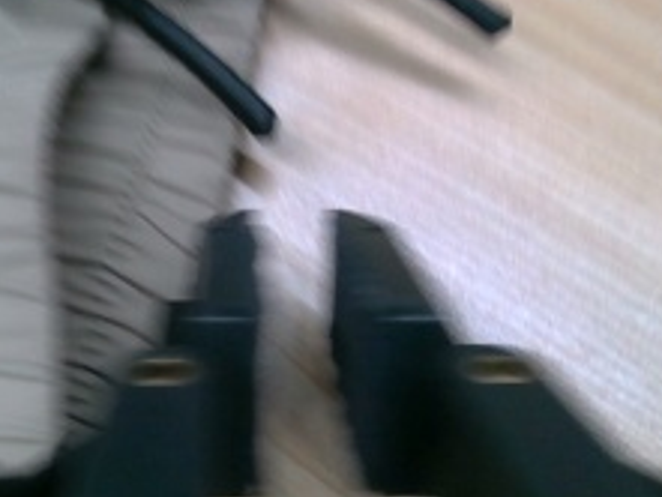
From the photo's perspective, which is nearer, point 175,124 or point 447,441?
point 447,441

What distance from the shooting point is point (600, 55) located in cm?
15.1

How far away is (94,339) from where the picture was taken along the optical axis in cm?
9.5

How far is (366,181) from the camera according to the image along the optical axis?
133 millimetres

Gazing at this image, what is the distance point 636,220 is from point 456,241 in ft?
0.120

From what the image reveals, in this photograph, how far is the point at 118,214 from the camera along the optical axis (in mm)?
106

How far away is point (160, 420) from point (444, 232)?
82 mm

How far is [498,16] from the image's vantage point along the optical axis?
0.476 feet

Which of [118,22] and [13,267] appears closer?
[13,267]

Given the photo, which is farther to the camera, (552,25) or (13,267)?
(552,25)

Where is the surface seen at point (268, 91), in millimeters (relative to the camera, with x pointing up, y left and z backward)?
(33, 13, -135)

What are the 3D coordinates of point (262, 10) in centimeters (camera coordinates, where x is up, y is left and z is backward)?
(5.2, 1.5, -13.8)

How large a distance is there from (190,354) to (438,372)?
0.089 ft

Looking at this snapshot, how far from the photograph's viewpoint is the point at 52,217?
0.104 meters

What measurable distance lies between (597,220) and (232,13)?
0.084 m

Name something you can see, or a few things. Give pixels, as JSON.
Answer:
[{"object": "elastic band", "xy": [100, 202]}]

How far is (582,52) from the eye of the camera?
0.494 feet

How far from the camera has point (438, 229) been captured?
5.17 inches
